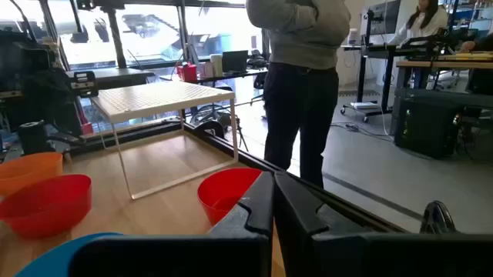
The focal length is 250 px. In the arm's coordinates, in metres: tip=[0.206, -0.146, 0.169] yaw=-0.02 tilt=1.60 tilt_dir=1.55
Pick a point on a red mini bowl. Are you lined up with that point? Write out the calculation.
Red mini bowl: pixel (41, 220)
Going straight down, the gripper lands: below the image
Offset right in the image ≈ -0.309 m
Offset up in the image ≈ 0.188 m
Image right, in the arm's axes = (cos(yaw), sin(yaw)) = (cos(-0.02), sin(-0.02)) = (1.000, -0.020)
Image up, in the arm's axes = (-sin(yaw), cos(yaw)) = (0.020, 1.000)
Move = offset right * image right + offset up * image up = -0.309 * (1.000, -0.020) + 0.188 * (0.020, 1.000) = (-0.305, 0.194) m
Goal = tip + move = (0.206, -0.146) + (-0.305, 0.194) = (-0.099, 0.048) m
Distance to move = sqrt((-0.305)^2 + 0.194^2) = 0.361 m
Lined up (within 0.02 m)? 0.361 >= 0.02, so no
